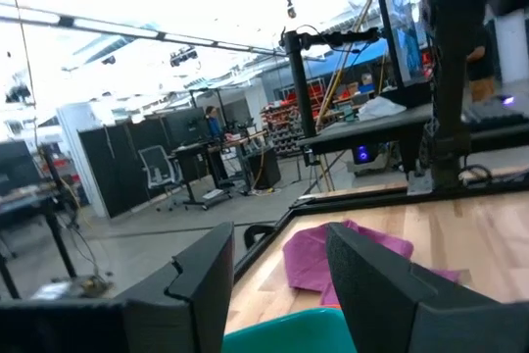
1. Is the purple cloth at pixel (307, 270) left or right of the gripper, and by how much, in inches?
With respect to the gripper tips, the lateral displacement of the purple cloth at pixel (307, 270) is 3.1 in to the right.
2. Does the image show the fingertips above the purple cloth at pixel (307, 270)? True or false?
True.
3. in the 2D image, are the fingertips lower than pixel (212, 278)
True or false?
False.
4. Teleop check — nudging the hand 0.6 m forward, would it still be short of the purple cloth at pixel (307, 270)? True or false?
false
